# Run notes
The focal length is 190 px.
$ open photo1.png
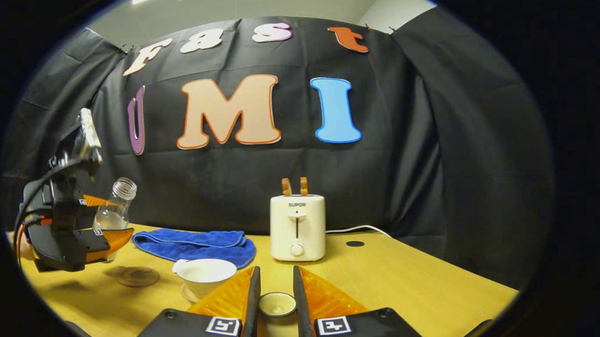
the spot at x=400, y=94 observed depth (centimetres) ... 67.7
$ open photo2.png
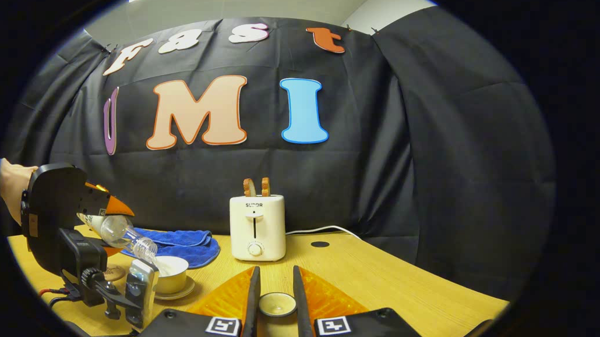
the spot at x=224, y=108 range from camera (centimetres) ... 61.4
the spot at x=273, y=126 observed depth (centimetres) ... 65.4
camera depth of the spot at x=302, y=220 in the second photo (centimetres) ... 64.7
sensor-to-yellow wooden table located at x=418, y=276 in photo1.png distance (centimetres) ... 24.5
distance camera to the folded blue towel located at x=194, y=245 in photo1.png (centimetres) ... 40.7
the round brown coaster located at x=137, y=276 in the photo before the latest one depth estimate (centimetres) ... 18.9
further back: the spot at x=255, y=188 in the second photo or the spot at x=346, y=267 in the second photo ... spot at x=255, y=188 in the second photo
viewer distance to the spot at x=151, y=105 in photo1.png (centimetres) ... 57.1
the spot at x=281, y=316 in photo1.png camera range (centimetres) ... 7.9
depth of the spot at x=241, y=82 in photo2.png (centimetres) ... 63.9
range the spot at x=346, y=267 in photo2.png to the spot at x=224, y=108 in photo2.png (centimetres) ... 68.2
